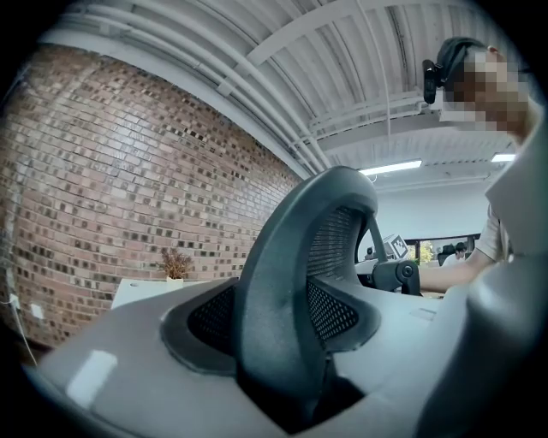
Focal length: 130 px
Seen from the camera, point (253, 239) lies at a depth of 139 centimeters.
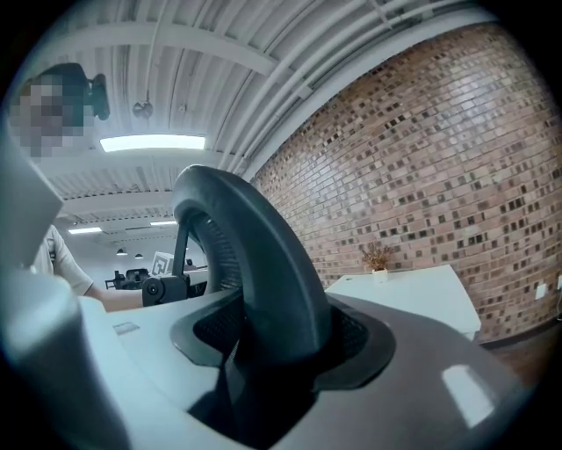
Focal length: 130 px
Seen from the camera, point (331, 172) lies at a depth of 110 centimeters.
